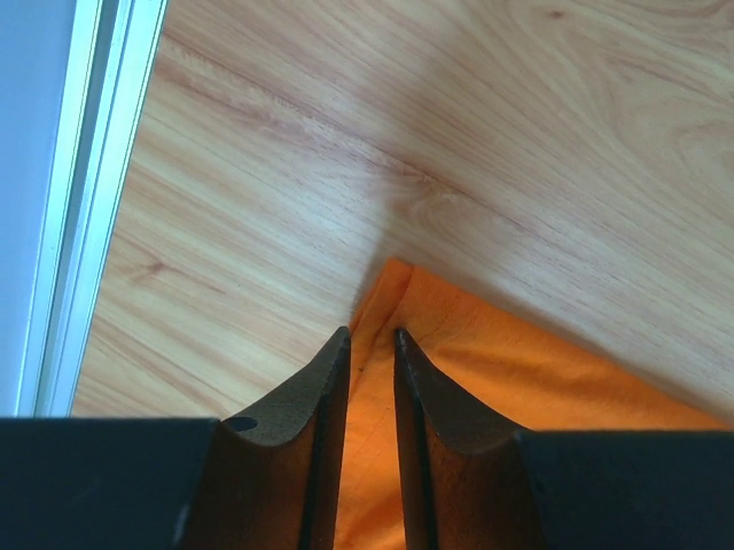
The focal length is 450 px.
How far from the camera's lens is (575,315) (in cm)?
14.0

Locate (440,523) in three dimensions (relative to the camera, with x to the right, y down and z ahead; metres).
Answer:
(0.009, 0.034, 0.061)

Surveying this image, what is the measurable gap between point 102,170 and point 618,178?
15.9 cm

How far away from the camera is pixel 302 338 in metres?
0.16

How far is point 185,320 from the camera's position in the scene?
0.17 meters

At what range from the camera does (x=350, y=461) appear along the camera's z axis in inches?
7.14

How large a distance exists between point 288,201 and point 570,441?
0.12m

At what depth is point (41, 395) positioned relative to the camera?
212 millimetres

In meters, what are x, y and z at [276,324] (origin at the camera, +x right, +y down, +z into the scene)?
(-0.035, 0.017, 0.162)

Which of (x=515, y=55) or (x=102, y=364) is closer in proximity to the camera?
(x=515, y=55)

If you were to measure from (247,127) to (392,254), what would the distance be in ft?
0.19

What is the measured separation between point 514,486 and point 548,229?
107 millimetres

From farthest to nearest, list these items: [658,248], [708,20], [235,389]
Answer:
[235,389]
[658,248]
[708,20]

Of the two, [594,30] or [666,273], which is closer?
[594,30]

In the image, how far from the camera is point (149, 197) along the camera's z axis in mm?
145

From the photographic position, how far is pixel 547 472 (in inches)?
1.22

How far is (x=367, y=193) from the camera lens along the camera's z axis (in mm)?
132
